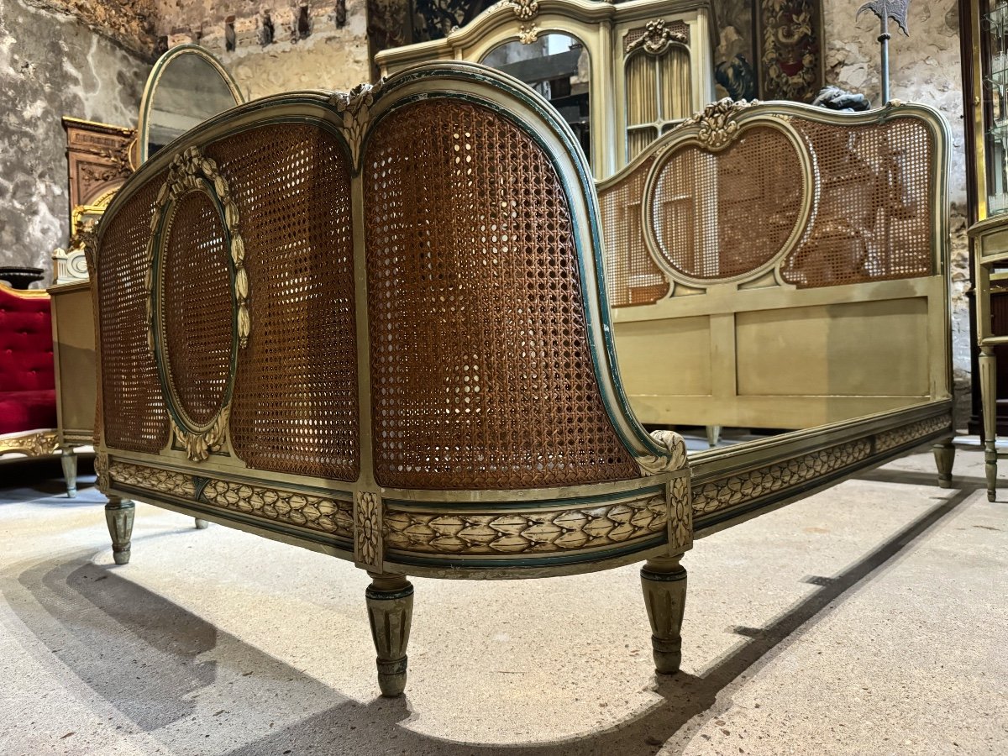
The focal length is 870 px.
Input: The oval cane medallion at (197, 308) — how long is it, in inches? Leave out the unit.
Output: 20.6
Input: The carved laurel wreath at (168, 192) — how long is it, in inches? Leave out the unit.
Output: 26.3
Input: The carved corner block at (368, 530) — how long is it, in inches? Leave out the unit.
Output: 5.3
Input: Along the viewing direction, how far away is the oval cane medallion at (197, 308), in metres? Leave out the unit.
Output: 1.912
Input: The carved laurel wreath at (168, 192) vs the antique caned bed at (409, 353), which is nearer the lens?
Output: antique caned bed
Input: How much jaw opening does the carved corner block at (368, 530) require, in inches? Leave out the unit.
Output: 1.7
